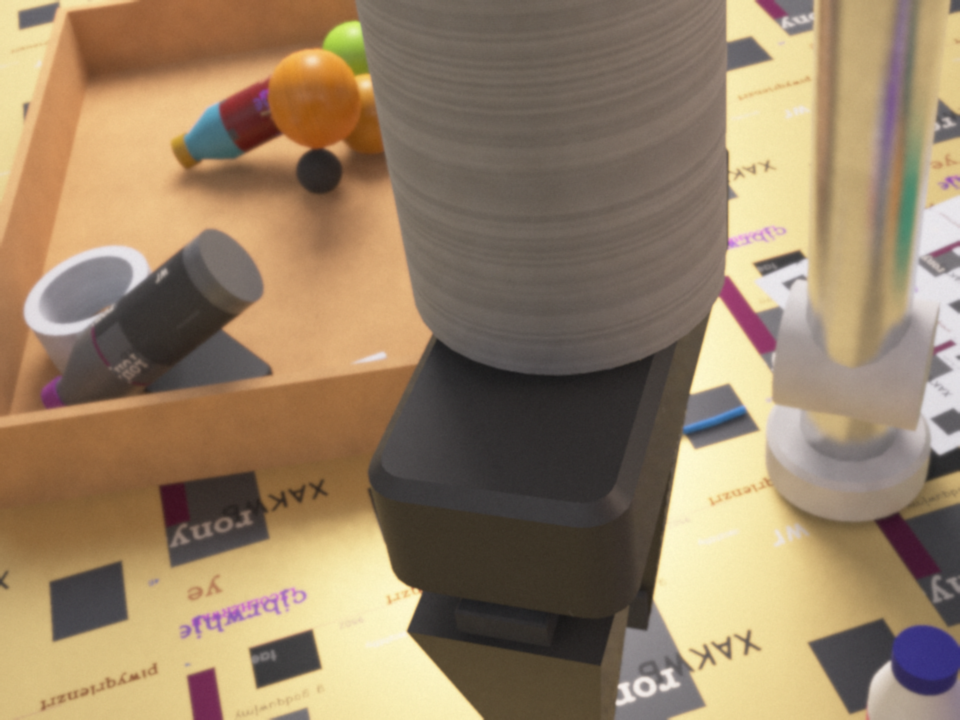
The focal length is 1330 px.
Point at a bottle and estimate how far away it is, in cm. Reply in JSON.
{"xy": [159, 322], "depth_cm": 87.6}
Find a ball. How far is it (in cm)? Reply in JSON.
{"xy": [319, 171], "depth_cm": 111.9}
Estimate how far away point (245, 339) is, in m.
1.01
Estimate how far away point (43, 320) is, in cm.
97.9
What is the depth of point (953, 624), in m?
0.76
